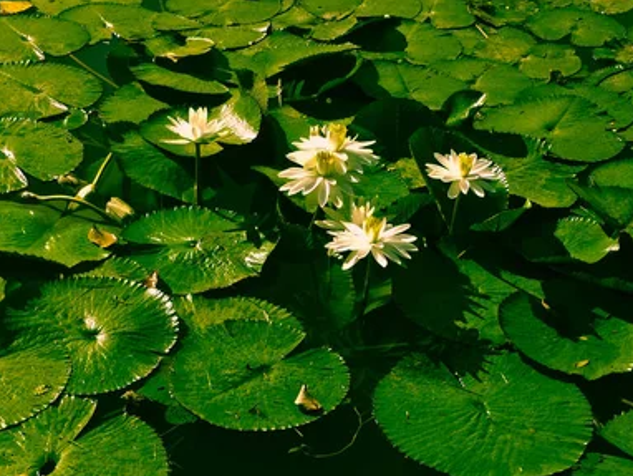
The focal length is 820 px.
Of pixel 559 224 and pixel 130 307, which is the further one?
pixel 559 224

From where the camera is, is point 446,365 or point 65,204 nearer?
point 446,365

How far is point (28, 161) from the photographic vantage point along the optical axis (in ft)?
8.38

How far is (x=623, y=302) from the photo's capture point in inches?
88.9

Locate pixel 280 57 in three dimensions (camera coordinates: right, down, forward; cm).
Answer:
(-13, -67, 303)

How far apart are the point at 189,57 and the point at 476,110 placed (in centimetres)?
105

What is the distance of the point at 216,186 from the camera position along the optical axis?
2.49 metres

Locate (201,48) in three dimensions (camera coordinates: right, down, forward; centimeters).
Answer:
(-43, -71, 309)

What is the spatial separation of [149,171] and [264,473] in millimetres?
1050

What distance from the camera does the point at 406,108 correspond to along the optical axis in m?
2.64

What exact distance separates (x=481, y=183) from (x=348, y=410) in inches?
28.2

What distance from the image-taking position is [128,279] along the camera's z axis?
2.16m

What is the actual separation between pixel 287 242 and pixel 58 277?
2.01 feet

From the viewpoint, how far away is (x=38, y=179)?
253 cm

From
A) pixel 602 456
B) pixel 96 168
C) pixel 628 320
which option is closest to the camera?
pixel 602 456

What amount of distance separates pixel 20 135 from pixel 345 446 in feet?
4.94

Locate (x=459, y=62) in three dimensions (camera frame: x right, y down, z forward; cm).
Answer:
(56, -69, 323)

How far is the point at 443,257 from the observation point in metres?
2.32

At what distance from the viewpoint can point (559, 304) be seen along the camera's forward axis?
2.22 metres

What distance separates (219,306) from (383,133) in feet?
2.91

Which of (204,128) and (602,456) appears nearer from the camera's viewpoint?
(602,456)

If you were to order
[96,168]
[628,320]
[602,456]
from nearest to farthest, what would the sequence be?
[602,456] → [628,320] → [96,168]

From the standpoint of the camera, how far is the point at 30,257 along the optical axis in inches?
83.7
